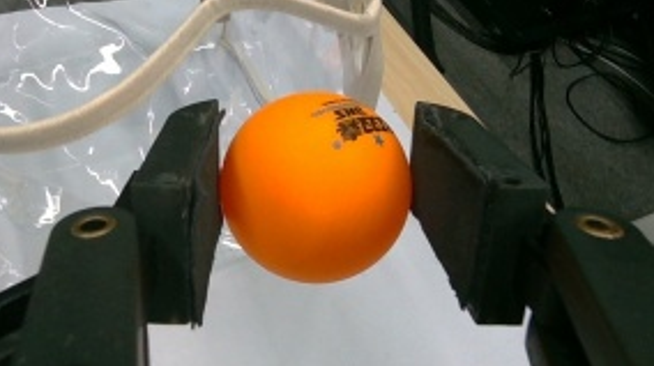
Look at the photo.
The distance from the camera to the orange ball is 7.8 centimeters.
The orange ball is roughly 3.3 centimeters across.
